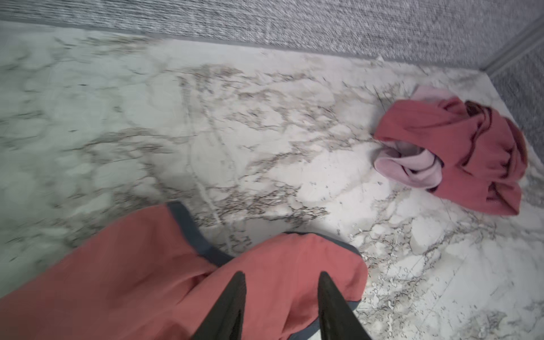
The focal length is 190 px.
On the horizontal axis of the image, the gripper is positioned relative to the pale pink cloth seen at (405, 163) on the left.
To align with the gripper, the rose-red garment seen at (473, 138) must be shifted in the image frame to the left.
